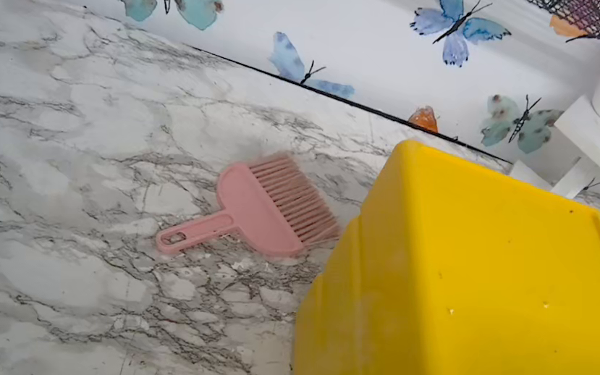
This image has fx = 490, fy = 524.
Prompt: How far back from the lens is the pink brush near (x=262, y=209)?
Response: The camera is 0.524 metres from the pink brush near (x=262, y=209).

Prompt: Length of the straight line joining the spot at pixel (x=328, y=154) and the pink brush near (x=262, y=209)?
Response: I'd say 0.144 metres.

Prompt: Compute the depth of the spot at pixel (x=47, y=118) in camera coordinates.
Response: Close to 0.515 metres.

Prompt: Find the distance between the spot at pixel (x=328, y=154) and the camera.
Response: I'd estimate 0.630 metres.

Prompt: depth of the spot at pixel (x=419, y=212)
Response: Its depth is about 0.272 metres.

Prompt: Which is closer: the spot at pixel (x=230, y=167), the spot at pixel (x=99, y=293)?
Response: It's the spot at pixel (x=99, y=293).

